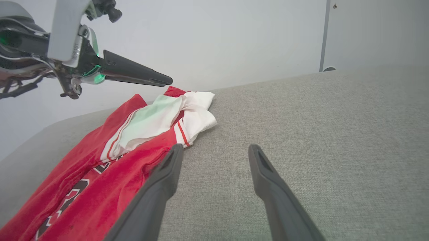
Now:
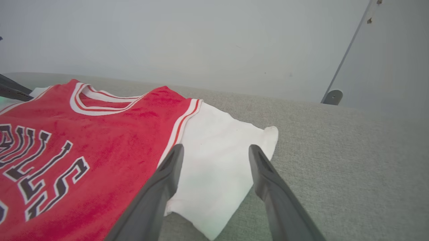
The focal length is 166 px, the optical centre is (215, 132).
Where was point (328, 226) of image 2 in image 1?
[328, 124]
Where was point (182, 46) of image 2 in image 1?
[191, 67]
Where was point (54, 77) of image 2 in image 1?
[104, 111]
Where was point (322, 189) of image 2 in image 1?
[319, 109]
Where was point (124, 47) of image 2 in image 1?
hidden
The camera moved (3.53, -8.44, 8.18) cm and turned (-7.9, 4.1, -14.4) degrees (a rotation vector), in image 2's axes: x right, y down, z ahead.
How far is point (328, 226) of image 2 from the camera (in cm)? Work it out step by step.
Match in image 1: (328, 124)
Lens distortion: small
Corrected for the turn = (328, 124) rotated by (7.9, -4.1, 14.4) degrees = (313, 128)
Parallax in y = 128 - 226 = -98 px
Pixels from centre = 128 - 132 = -4 px
Depth = (focal length * move down - pixels from centre * move ahead) / parallax = (166 * (-8.44) - (-4) * 8.18) / (-98) = (-1401.04 - (-32.72)) / (-98) = -1368.32 / (-98) = 14.0 cm
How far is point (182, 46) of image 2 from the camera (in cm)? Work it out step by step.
Match in image 1: (191, 67)
Lens distortion: small
Corrected for the turn = (191, 67) rotated by (7.9, -4.1, 14.4) degrees = (198, 32)
Parallax in x = 198 - 182 = 16 px
Pixels from centre = 198 - 215 = -17 px
Depth = (focal length * move right - pixels from centre * move ahead) / parallax = (166 * 3.53 - (-17) * 8.18) / 16 = (585.98 - (-139.06)) / 16 = 725.04 / 16 = 45.3 cm
